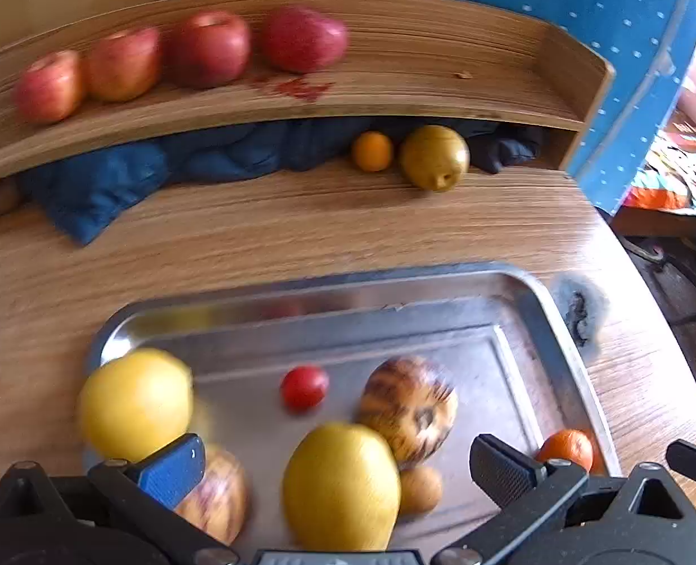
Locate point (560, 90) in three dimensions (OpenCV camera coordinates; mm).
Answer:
(229, -217, 378)

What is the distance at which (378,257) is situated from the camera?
301mm

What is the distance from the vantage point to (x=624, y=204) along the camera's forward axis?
107.5 centimetres

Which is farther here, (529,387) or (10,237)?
(10,237)

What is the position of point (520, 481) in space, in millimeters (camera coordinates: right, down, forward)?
(49, 54, 99)

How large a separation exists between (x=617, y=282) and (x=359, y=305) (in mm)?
240

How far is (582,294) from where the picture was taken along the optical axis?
0.306m

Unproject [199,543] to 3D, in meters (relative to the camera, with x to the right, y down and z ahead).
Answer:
(-0.025, 0.043, 0.057)

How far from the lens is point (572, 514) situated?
75 mm

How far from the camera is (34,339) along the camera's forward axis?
227mm

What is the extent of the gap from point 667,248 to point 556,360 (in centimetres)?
179.5

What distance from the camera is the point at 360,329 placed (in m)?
0.261

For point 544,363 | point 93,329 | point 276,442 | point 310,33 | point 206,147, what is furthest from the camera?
point 206,147

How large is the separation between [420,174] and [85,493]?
1.017ft

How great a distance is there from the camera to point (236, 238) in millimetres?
297

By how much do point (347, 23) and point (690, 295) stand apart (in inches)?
72.89

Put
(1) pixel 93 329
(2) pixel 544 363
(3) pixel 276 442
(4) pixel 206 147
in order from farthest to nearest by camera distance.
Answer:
1. (4) pixel 206 147
2. (2) pixel 544 363
3. (1) pixel 93 329
4. (3) pixel 276 442

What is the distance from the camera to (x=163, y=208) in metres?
0.310

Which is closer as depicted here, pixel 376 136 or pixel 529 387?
pixel 529 387

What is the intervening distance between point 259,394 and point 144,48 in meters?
0.270

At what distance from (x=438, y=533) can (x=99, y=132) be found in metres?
0.352

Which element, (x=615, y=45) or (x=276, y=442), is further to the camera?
(x=615, y=45)

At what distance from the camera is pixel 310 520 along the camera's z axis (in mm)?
153
